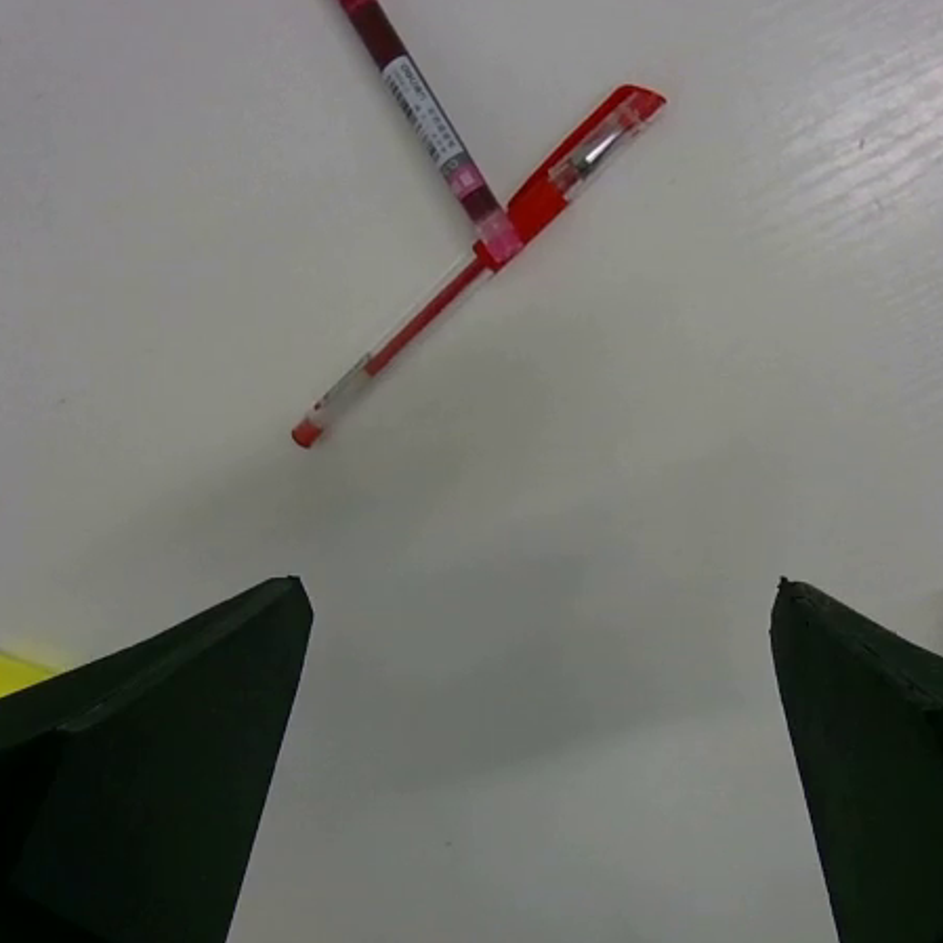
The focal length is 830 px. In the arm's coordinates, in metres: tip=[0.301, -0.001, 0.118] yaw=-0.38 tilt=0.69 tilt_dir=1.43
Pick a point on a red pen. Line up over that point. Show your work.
Red pen: at (404, 80)
Where the gripper would land: (613, 483)
Gap right in the image ≈ -0.058 m
Gap up in the image ≈ 0.117 m
Image right, in the arm's axes = (cos(yaw), sin(yaw)) = (cos(-0.38), sin(-0.38)) = (0.929, -0.371)
Image up, in the arm's axes = (-sin(yaw), cos(yaw)) = (0.371, 0.929)
Move = gap right × image right + gap up × image up = -0.058 × (0.929, -0.371) + 0.117 × (0.371, 0.929) = (-0.010, 0.130) m
Goal = tip + move = (0.301, -0.001) + (-0.010, 0.130) = (0.291, 0.129) m
Length of the move = √((-0.010)² + 0.130²) = 0.130 m
Lined up already (within 0.02 m)? 0.130 ≥ 0.02, so no
